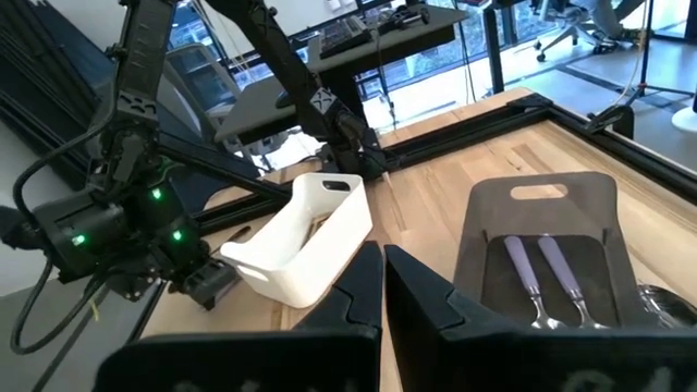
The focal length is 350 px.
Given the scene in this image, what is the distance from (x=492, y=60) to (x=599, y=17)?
1012 mm

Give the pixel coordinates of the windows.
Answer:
(437,54)

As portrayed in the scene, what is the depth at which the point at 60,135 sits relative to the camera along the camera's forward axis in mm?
2326

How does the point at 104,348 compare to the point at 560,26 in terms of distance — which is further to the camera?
the point at 560,26

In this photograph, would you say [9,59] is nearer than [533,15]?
Yes

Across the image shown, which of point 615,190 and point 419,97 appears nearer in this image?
point 615,190

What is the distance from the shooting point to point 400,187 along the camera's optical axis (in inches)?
24.11

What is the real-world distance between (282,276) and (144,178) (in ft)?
0.638

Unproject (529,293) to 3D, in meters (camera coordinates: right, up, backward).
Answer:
(0.177, -0.099, -0.356)

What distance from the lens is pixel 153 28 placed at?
1.271 feet

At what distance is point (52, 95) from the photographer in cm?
234.6

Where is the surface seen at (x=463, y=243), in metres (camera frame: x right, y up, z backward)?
(0.111, -0.049, -0.362)

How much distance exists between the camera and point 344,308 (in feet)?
0.211

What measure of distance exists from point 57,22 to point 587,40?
4.093 metres

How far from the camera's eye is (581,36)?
9.625 ft

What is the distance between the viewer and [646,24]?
195.0cm

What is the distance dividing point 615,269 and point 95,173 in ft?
1.793

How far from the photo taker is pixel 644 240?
37.2cm
